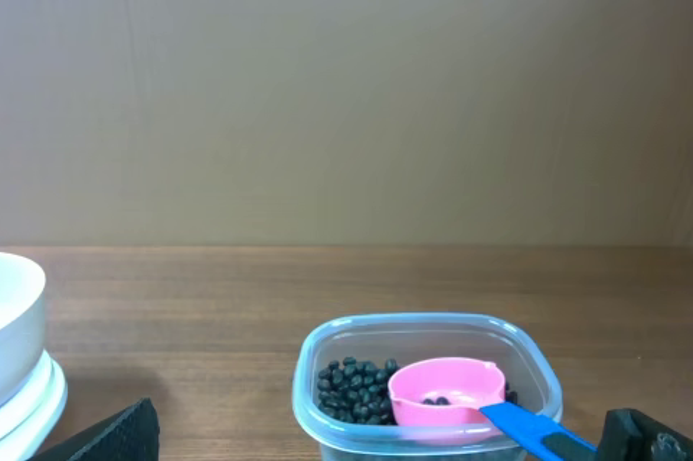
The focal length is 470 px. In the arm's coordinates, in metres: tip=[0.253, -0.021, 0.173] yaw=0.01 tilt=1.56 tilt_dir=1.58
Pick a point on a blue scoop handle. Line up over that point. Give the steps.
Blue scoop handle: pixel (561, 448)
Going straight down, the gripper lands: below the picture
Offset right in the picture ≈ 0.085 m
Offset up in the picture ≈ 0.085 m
Picture right, in the arm's axes = (cos(yaw), sin(yaw)) = (cos(0.01), sin(0.01)) = (1.000, 0.010)
Picture up, in the arm's axes = (-sin(yaw), cos(yaw)) = (-0.010, 1.000)
Move = offset right × picture right + offset up × picture up = 0.085 × (1.000, 0.010) + 0.085 × (-0.010, 1.000) = (0.084, 0.086) m
Target = tip + move = (0.253, -0.021) + (0.084, 0.086) = (0.337, 0.065) m
Length of the move = √(0.084² + 0.086²) = 0.120 m
Lined up already (within 0.02 m)? 0.120 ≥ 0.02, so no
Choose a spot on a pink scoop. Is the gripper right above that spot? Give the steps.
Pink scoop: pixel (466, 381)
Going straight down, the gripper lands: below the picture
Offset right in the picture ≈ 0.061 m
Offset up in the picture ≈ 0.187 m
Picture right, in the arm's axes = (cos(yaw), sin(yaw)) = (cos(0.01), sin(0.01)) = (1.000, 0.010)
Picture up, in the arm's axes = (-sin(yaw), cos(yaw)) = (-0.010, 1.000)
Move = offset right × picture right + offset up × picture up = 0.061 × (1.000, 0.010) + 0.187 × (-0.010, 1.000) = (0.059, 0.188) m
Target = tip + move = (0.253, -0.021) + (0.059, 0.188) = (0.312, 0.167) m
Length of the move = √(0.059² + 0.188²) = 0.197 m
Lined up (within 0.02 m)? 0.197 ≥ 0.02, so no
